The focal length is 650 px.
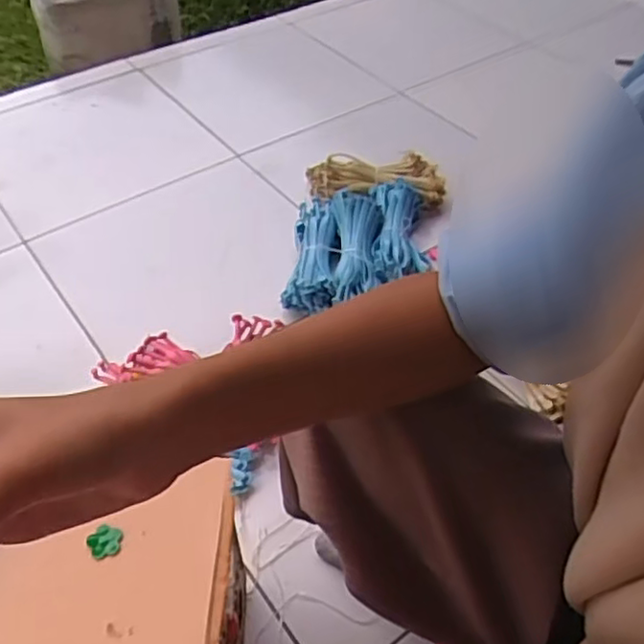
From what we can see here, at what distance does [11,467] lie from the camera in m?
0.23

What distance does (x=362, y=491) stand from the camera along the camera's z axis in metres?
0.41

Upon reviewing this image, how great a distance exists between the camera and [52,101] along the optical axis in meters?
1.23

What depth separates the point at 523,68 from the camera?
134.7 cm

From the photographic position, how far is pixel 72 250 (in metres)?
1.06

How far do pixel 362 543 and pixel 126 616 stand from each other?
15.8cm

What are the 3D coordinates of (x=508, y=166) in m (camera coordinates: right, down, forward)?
(0.407, -0.340, 1.431)

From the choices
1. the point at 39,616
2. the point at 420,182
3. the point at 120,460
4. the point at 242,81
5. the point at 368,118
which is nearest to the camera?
the point at 120,460

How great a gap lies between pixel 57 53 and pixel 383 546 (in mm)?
1588

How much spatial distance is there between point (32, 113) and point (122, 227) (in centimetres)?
32.3

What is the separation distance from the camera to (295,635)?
64.2 cm

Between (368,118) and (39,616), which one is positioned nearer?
(39,616)

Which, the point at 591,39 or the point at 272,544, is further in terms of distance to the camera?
the point at 591,39

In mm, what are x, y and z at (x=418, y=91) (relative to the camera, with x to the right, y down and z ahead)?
(186, -445, 1264)

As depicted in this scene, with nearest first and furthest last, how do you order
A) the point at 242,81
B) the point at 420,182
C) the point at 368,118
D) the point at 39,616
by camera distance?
the point at 39,616, the point at 420,182, the point at 368,118, the point at 242,81

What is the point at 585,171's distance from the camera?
1488 mm

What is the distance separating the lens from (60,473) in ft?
0.76

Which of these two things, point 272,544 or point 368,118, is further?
point 368,118

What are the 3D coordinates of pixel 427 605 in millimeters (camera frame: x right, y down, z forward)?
(73, 195, 450)

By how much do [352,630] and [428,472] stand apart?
0.31 meters

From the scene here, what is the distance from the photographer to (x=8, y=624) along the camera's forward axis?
1.302 ft

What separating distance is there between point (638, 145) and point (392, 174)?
781 mm

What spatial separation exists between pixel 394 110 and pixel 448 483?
96.8 cm
